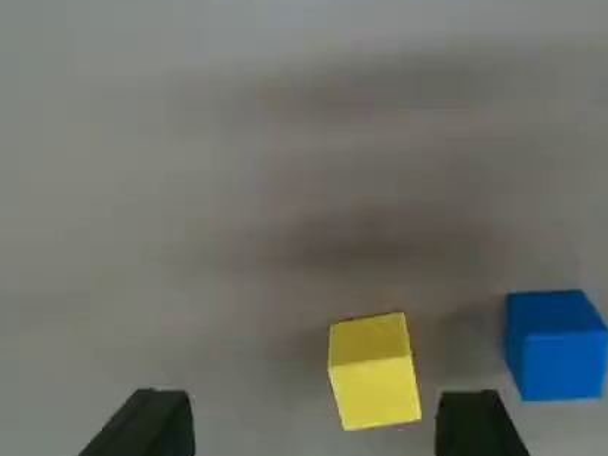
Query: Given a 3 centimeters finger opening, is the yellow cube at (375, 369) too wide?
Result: Yes.
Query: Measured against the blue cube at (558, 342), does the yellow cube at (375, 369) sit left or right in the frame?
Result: Left.
